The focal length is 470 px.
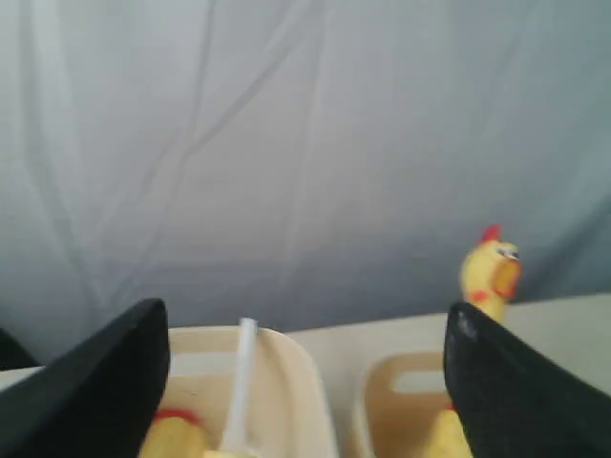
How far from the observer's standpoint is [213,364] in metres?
0.396

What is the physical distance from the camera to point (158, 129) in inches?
20.08

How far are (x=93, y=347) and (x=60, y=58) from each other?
44.3cm

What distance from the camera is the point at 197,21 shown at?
0.454 meters

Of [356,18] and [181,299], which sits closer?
[356,18]

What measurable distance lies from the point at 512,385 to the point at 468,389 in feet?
0.067

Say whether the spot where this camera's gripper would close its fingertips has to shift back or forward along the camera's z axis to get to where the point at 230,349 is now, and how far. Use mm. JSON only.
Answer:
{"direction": "forward", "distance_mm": 271}

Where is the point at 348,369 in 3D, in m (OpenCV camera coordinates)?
(0.054, 0.193, 0.563)

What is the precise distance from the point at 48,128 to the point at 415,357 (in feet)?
1.389

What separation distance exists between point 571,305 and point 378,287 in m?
0.289

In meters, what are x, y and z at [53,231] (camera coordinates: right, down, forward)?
(-0.296, 0.028, 0.562)

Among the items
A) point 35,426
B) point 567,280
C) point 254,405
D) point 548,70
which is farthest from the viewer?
point 567,280

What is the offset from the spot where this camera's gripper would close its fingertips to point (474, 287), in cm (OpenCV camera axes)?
(14.3, 3.6, 28.0)

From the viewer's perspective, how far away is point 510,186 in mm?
682

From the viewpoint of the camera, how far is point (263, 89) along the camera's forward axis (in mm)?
506

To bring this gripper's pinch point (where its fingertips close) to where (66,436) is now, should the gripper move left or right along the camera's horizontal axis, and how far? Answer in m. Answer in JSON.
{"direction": "left", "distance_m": 0.038}

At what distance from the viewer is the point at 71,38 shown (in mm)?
444

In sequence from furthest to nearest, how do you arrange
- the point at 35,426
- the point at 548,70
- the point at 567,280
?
the point at 567,280
the point at 548,70
the point at 35,426

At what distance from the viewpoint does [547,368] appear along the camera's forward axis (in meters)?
0.086

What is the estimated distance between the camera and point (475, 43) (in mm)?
522

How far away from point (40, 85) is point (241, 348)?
1.056 ft

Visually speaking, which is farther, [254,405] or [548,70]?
[548,70]

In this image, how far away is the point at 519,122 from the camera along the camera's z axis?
61.2cm

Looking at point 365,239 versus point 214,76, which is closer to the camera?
point 214,76

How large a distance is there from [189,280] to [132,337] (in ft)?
1.863

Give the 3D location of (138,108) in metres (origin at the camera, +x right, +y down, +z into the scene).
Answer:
(-0.172, -0.104, 0.493)

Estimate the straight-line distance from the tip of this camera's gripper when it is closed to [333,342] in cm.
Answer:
49.7
